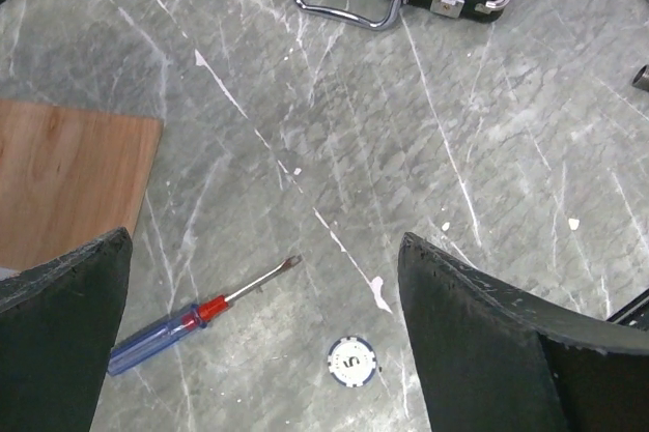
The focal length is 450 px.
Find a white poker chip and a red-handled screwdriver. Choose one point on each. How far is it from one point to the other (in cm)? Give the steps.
White poker chip: pixel (353, 364), depth: about 37.4 cm
Red-handled screwdriver: pixel (157, 338), depth: about 38.6 cm
Gap in the image plane: about 16.8 cm
Depth gap = 38.6 - 37.4 = 1.2 cm
Straight-line distance = sqrt(gap in the image plane^2 + depth gap^2) = sqrt(16.8^2 + 1.2^2) = 16.8 cm
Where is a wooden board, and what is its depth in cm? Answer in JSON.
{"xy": [47, 172], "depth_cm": 44.8}
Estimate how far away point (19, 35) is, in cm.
51.5
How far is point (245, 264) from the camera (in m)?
0.41
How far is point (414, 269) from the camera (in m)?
0.13
